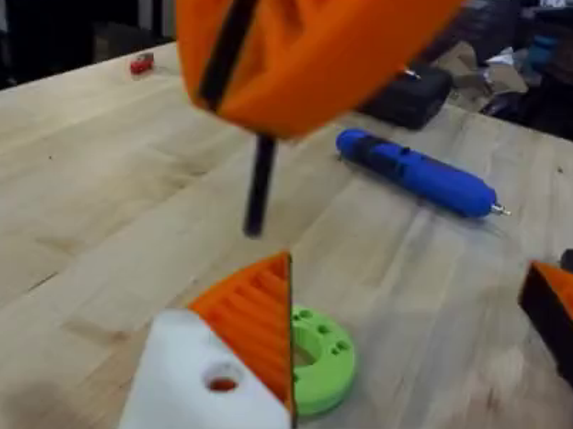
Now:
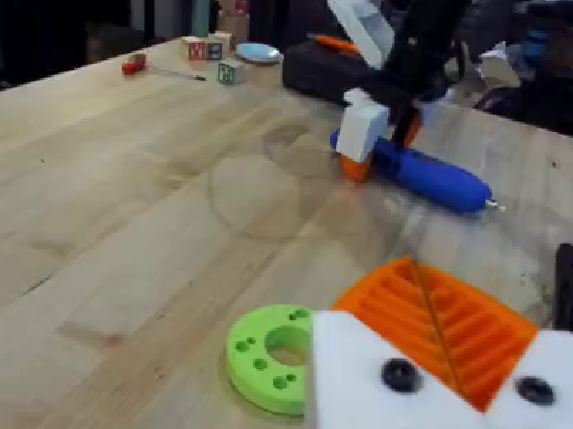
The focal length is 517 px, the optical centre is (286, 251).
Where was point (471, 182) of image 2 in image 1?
[477, 187]
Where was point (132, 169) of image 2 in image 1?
[139, 168]
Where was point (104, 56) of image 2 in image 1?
[111, 55]
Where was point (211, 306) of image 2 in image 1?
hidden
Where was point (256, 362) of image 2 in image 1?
hidden
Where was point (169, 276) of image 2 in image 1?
[175, 274]
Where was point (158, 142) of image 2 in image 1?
[165, 141]
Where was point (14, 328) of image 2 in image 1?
[20, 324]
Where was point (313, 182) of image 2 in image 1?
[319, 183]
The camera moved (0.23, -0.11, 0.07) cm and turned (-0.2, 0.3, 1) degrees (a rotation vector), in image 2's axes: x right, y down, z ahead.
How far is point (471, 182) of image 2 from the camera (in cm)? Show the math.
Match in image 1: (477, 187)
Lens distortion: small
Without the rotation = (477, 187) rotated by (0.2, -0.3, -1) degrees = (473, 182)
Parallax in x = 473 - 471 = 2 px, too small to triangulate
Estimated depth: about 58.8 cm
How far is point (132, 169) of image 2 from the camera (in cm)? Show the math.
Match in image 1: (139, 168)
Lens distortion: small
Without the rotation = (139, 168) rotated by (0.2, -0.3, -1) degrees = (135, 169)
Parallax in x = 135 - 132 = 3 px, too small to triangulate
Estimated depth: about 56.7 cm
